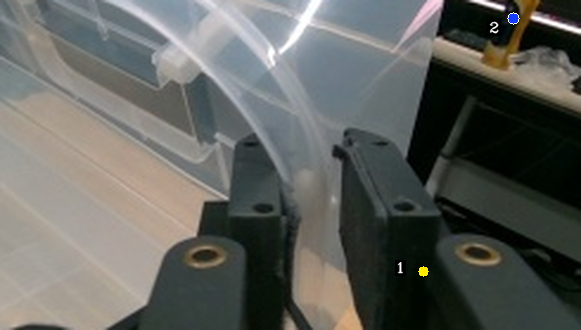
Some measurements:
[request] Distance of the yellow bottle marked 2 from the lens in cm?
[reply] It's roughly 113.7 cm from the lens.
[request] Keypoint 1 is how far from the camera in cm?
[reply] Looks like 8.0 cm.
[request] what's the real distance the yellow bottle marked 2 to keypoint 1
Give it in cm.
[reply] It's about 120.7 cm.
